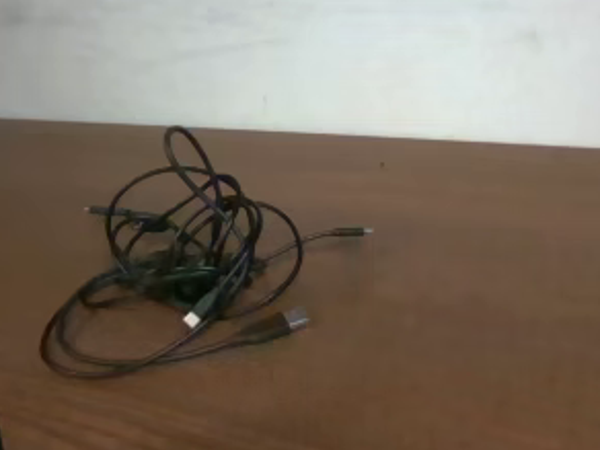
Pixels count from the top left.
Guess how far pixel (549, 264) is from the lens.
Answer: Approx. 43.6 centimeters
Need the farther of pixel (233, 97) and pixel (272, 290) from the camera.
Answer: Pixel (233, 97)
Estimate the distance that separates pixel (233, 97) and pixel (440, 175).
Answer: Approx. 25.6 centimeters
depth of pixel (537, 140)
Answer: Approx. 60.4 centimeters
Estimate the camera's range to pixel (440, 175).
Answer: Approx. 57.0 centimeters
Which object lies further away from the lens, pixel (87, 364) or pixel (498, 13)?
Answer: Pixel (498, 13)
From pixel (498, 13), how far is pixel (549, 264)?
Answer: Approx. 24.3 centimeters
